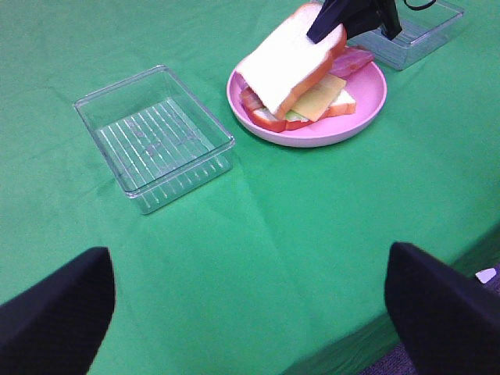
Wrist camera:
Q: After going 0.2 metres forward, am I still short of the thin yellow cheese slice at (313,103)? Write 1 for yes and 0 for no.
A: 1
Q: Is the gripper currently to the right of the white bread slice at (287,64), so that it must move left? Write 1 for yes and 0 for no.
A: 0
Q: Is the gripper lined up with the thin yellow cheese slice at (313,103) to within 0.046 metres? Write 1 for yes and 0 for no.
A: 0
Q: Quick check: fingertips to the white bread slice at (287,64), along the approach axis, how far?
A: Approx. 387 millimetres.
